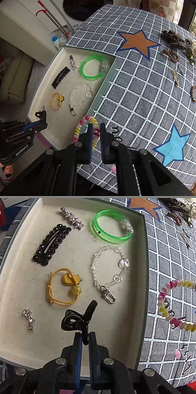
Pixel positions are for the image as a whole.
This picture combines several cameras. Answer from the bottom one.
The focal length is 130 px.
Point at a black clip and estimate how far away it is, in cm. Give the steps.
Position in the image: (78, 317)
Opposite edges: (64, 316), (89, 322)
Apparent size = √((89 - 64)² + (322 - 316)²) = 26 px
Actual size ≈ 2.3 cm
Distance from the camera = focal length · actual size / apparent size = 130 · 2.3 / 26 = 11.5 cm
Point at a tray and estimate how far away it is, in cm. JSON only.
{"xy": [144, 276], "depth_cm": 18.7}
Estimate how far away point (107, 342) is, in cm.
18.6
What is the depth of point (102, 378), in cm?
7.0
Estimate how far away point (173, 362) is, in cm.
20.4
